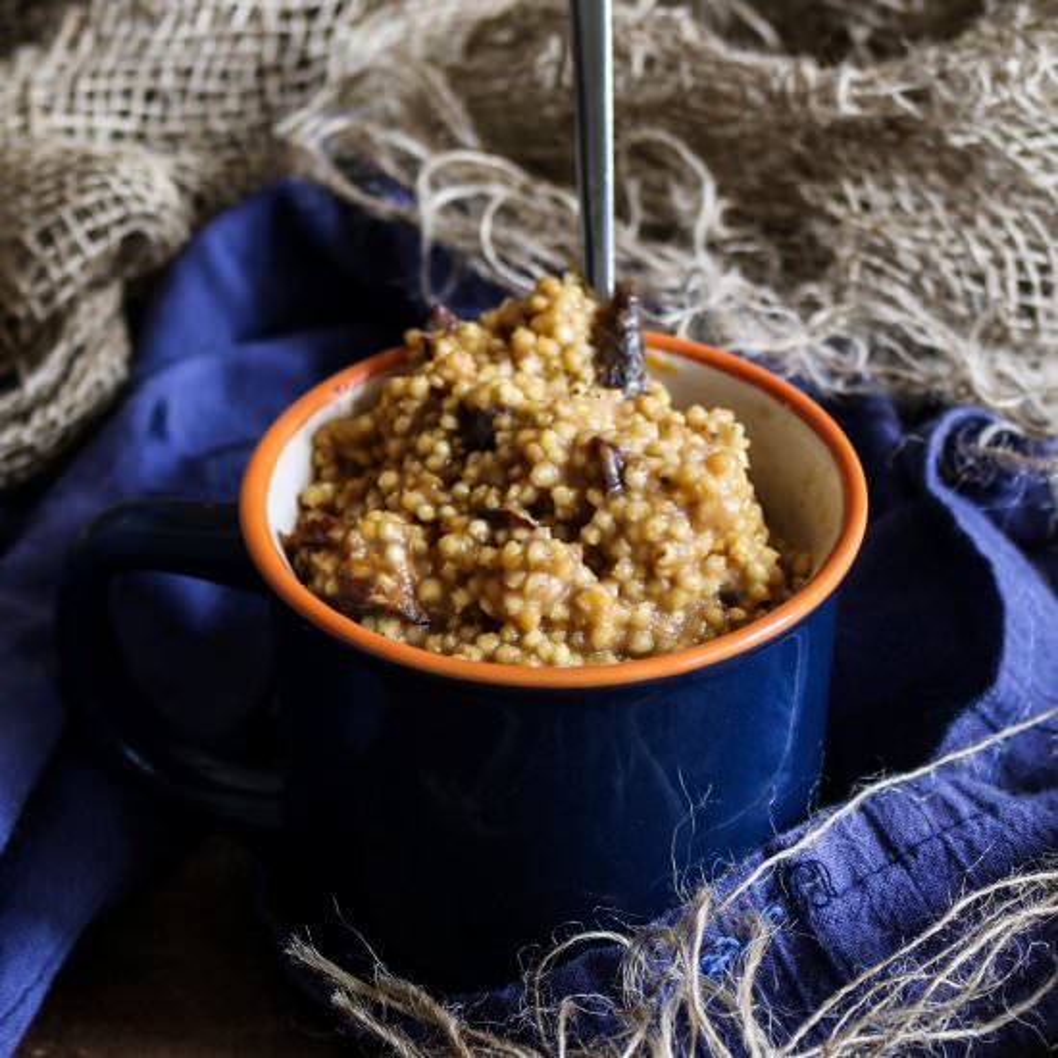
Which one's further back, the mug handle at (108, 670) or the blue enamel mug at (487, 745)? Tell me briefly.
Looks like the mug handle.
Planning a pinch grasp: is the mug handle at (108, 670) narrower than the 0.02 m finger gap? (yes/no)
No
Width of the blue enamel mug at (487, 745) please. Tell me briefly.
Looks like 0.089 m.
The orange rim of mug at (551, 674) to the prune piece at (620, 343), how far? Tell me briefly.
I get 0.062 m.
real length of the orange rim of mug at (551, 674)? Tell me briefly.
Around 0.085 m long.
